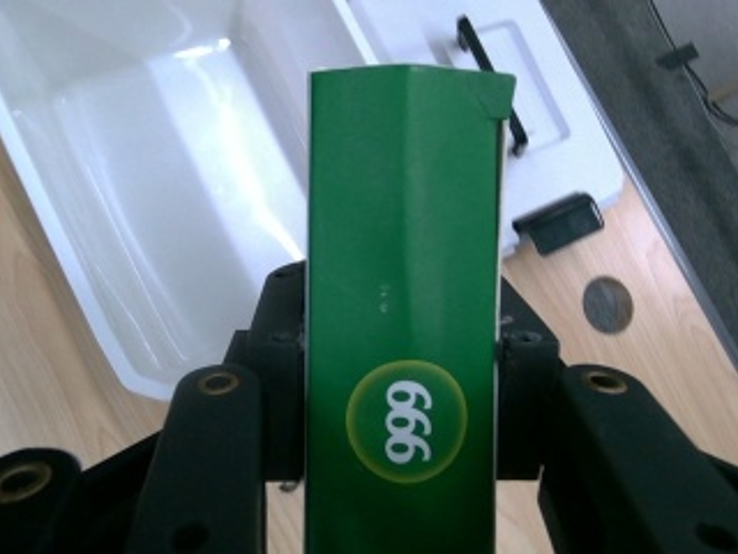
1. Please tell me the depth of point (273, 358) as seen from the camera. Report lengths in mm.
79
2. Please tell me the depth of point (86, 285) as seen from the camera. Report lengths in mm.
208
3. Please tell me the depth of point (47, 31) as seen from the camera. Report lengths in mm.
280
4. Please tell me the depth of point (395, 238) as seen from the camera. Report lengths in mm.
76
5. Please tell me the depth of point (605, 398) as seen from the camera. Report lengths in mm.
71
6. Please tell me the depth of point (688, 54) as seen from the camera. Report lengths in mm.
1391
